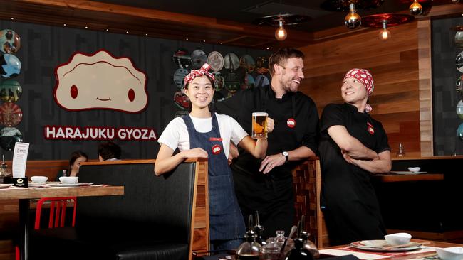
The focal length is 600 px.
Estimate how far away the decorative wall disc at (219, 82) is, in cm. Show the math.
Edge pixels: (216, 71), (219, 90)
Actual span ≈ 33.4 cm
Apparent span = sqrt((219 - 216)^2 + (90 - 71)^2) = 19 px
Depth = focal length * actual span / apparent span = 600 * 33.4 / 19 = 1054.7 cm
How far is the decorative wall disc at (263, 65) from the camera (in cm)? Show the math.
Edge pixels: (262, 56), (262, 74)
Actual span ≈ 31.6 cm
Apparent span = 74 - 56 = 18 px
Depth = focal length * actual span / apparent span = 600 * 31.6 / 18 = 1053.3 cm
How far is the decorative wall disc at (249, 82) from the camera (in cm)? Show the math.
Edge pixels: (247, 73), (247, 89)
Actual span ≈ 26.6 cm
Apparent span = 89 - 73 = 16 px
Depth = focal length * actual span / apparent span = 600 * 26.6 / 16 = 997.5 cm
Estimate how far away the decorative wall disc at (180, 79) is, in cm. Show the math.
Edge pixels: (185, 68), (178, 88)
Actual span ≈ 34.1 cm
Apparent span = sqrt((185 - 178)^2 + (88 - 68)^2) = 21 px
Depth = focal length * actual span / apparent span = 600 * 34.1 / 21 = 974.3 cm
